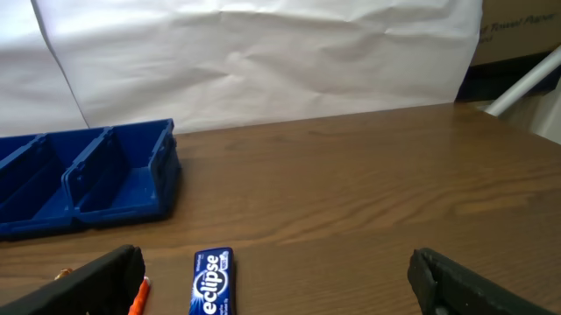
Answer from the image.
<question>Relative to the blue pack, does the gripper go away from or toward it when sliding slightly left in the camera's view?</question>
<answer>toward</answer>
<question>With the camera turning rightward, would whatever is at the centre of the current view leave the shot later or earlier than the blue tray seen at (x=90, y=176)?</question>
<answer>later</answer>
